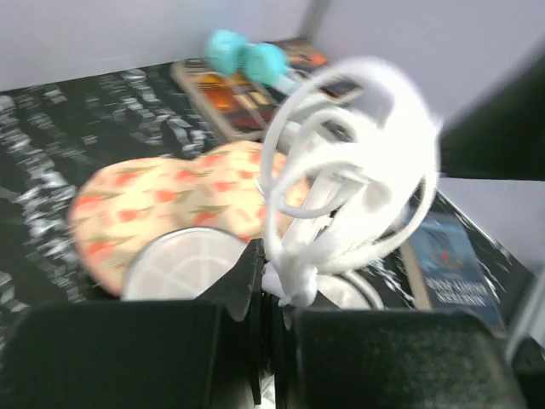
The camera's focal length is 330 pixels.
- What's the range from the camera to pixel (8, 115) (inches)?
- 17.9 inches
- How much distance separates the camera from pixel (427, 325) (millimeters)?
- 35 millimeters
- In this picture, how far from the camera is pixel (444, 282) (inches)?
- 20.0 inches
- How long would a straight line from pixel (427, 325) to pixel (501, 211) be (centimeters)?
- 75.3 centimeters
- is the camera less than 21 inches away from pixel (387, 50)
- No
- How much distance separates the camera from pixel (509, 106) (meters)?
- 0.114 meters
